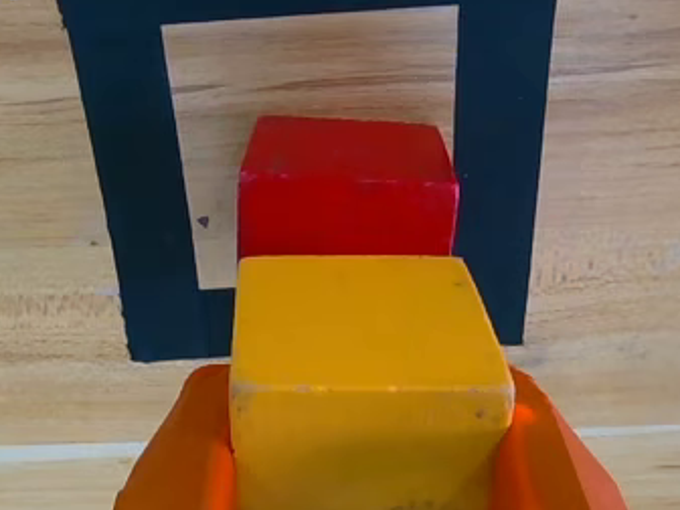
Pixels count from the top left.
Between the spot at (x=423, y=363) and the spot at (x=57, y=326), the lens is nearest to the spot at (x=423, y=363).
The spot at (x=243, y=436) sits 11.5 cm from the camera.
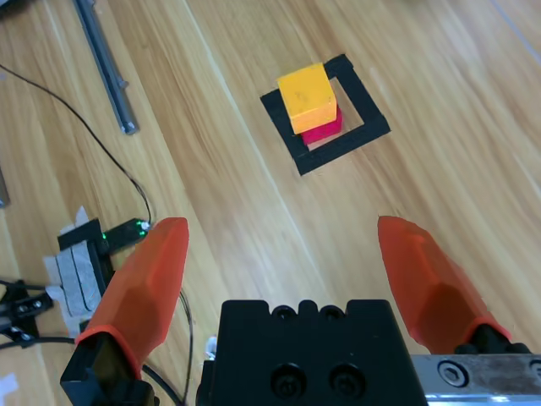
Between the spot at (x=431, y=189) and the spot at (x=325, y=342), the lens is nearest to the spot at (x=325, y=342).
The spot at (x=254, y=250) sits 34.1 cm from the camera.
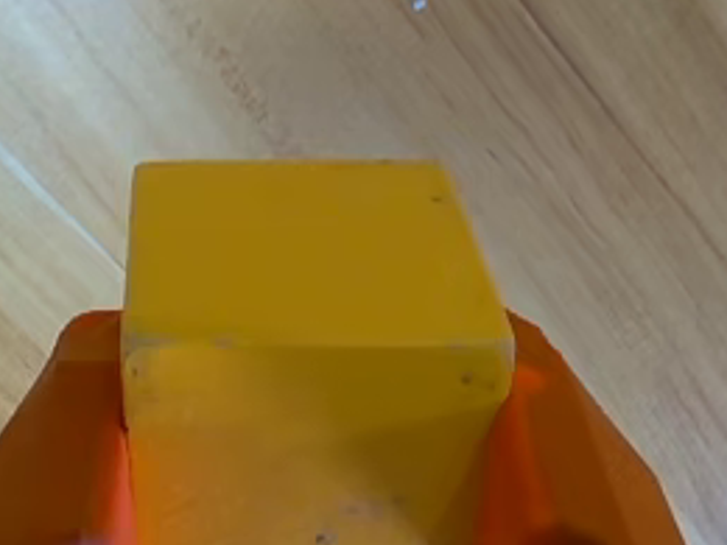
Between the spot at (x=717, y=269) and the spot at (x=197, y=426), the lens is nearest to the spot at (x=197, y=426).
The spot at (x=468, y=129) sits 22.0 cm from the camera.
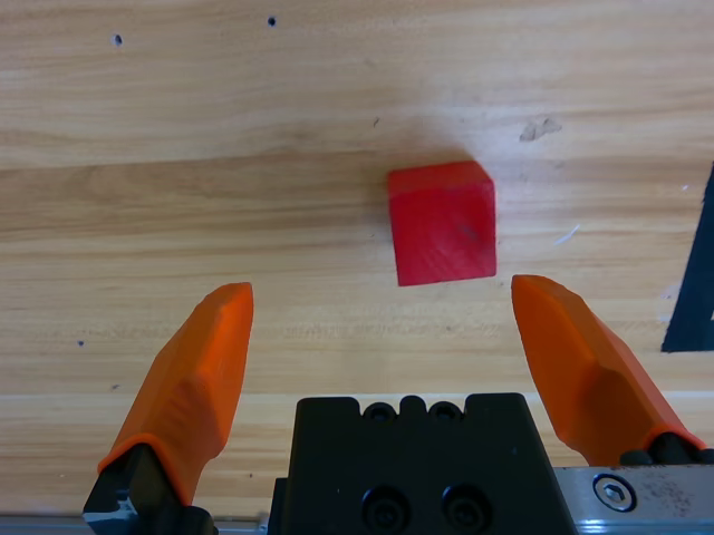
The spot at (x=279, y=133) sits 19.7 cm from the camera.
